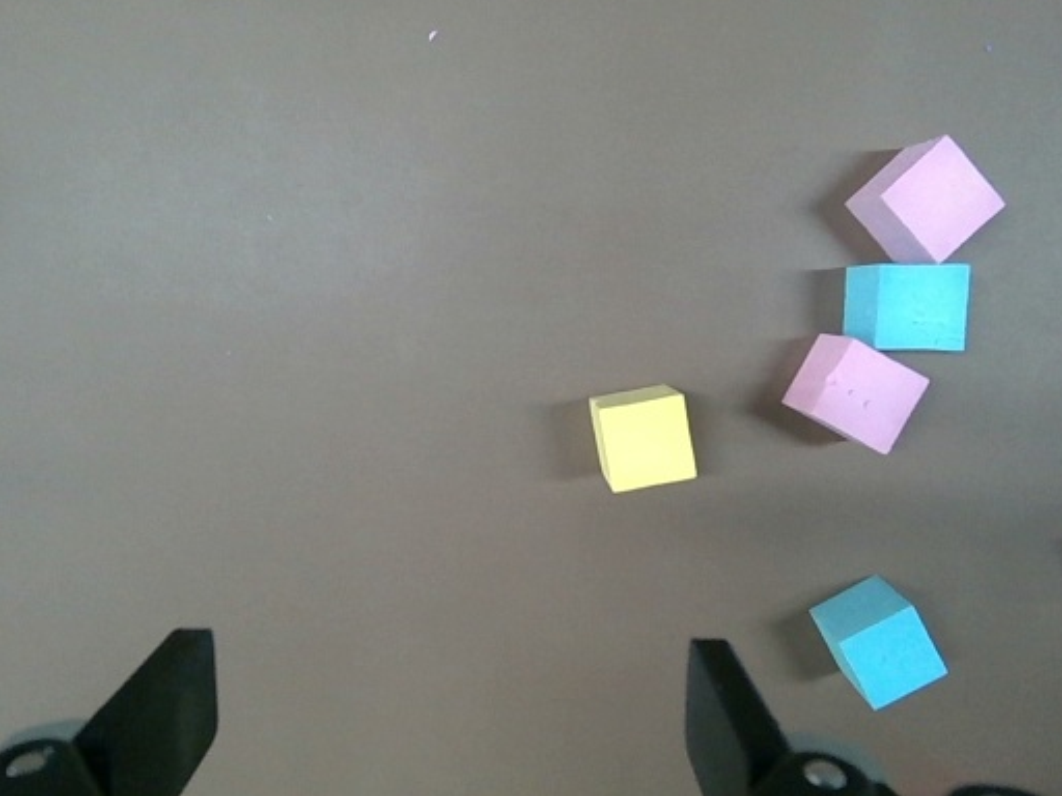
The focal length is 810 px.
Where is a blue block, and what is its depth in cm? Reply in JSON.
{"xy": [899, 305], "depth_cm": 54.9}
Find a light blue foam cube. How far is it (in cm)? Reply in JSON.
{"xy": [880, 645], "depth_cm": 56.8}
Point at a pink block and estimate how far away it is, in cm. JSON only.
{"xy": [926, 202], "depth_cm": 54.0}
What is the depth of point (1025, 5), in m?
0.582
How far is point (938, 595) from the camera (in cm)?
62.7
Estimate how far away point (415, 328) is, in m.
0.610
